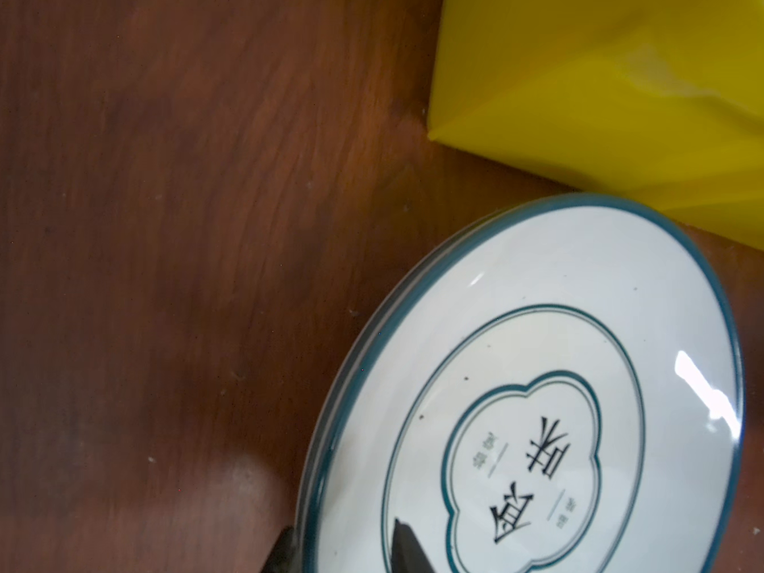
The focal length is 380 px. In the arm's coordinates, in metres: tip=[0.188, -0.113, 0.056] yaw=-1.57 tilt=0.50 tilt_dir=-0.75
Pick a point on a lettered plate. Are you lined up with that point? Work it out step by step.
Lettered plate: pixel (533, 416)
Going straight down, the gripper lands at: (323, 509)
Gap right in the image ≈ 0.088 m
Gap up in the image ≈ 0.012 m
Image right, in the arm's axes = (cos(yaw), sin(yaw)) = (cos(-1.57), sin(-1.57)) = (0.001, -1.000)
Image up, in the arm's axes = (-sin(yaw), cos(yaw)) = (1.000, 0.001)
Move = gap right × image right + gap up × image up = 0.088 × (0.001, -1.000) + 0.012 × (1.000, 0.001) = (0.012, -0.088) m
Target = tip + move = (0.188, -0.113) + (0.012, -0.088) = (0.200, -0.201) m
Distance to move = √(0.012² + (-0.088)²) = 0.089 m
Lined up (within 0.02 m)? 0.089 ≥ 0.02, so no
